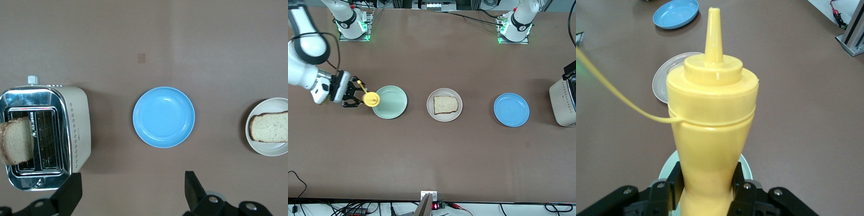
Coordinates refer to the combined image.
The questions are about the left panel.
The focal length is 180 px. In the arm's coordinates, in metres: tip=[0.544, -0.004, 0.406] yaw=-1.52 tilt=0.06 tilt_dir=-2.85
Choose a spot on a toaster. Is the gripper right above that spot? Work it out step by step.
Toaster: pixel (79, 130)
Spot straight below the gripper: (140, 111)
Gap right in the image: about -0.159 m
Gap up in the image: about -0.032 m
Image right, in the arm's axes = (cos(yaw), sin(yaw)) = (cos(-1.52), sin(-1.52)) = (0.051, -0.999)
Image up, in the arm's axes = (-sin(yaw), cos(yaw)) = (0.999, 0.051)
Move = gap right * image right + gap up * image up = -0.159 * (0.051, -0.999) + (-0.032) * (0.999, 0.051) = (-0.040, 0.157) m
New position = tip + move = (0.544, -0.004) + (-0.040, 0.157) = (0.504, 0.153) m
Distance to move = sqrt((-0.040)^2 + 0.157^2) = 0.162 m
Lined up (within 0.02 m)? 0.162 >= 0.02, so no
